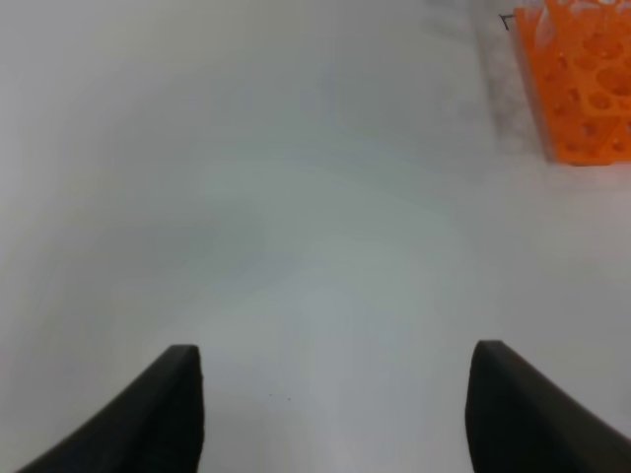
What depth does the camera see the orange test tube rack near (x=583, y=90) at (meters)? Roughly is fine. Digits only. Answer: 0.43
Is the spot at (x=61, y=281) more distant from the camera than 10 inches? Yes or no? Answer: yes
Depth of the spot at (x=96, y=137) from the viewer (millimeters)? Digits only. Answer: 458
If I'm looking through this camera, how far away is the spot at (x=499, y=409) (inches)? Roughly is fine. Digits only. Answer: 4
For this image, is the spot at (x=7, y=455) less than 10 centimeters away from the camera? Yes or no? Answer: no
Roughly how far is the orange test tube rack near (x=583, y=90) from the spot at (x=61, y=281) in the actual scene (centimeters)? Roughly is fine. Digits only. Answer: 38
